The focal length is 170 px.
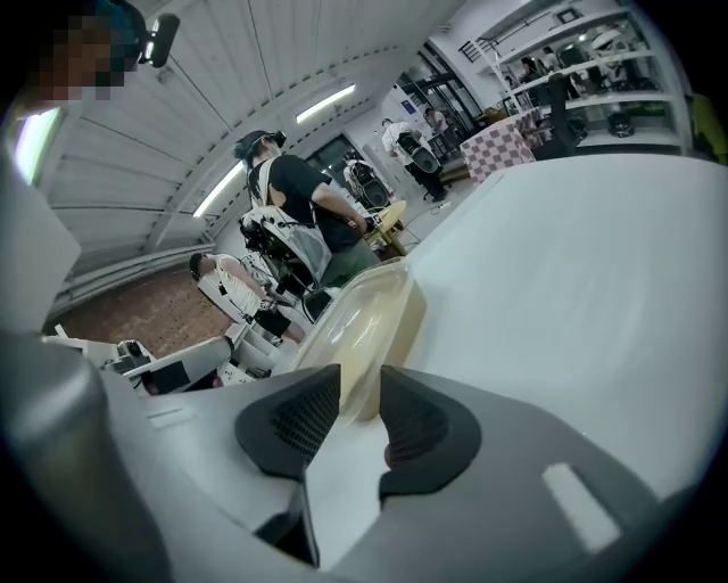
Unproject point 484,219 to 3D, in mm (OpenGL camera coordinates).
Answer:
(191, 104, -229)

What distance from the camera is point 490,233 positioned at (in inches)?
7.85

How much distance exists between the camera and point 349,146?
3.74 m

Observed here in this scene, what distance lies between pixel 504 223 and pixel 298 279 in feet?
2.28

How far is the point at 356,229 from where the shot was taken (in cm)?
76.5

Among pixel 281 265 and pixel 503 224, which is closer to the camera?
pixel 503 224

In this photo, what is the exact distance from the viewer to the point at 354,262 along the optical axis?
757mm

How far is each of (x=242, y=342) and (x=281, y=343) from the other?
86.3 cm

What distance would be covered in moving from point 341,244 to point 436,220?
2208 mm

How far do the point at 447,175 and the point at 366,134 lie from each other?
2331 mm

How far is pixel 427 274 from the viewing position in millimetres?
237

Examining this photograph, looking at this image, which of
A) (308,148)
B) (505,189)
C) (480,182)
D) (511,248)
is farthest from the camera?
(308,148)

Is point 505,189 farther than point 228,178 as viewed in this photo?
No

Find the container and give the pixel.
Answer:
(377, 314)

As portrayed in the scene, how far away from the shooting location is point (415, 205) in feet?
11.39

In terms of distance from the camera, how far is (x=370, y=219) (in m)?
0.87

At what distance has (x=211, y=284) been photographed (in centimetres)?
260.2

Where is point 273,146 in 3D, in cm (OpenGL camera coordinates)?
(-43.8, 68.1, -65.0)
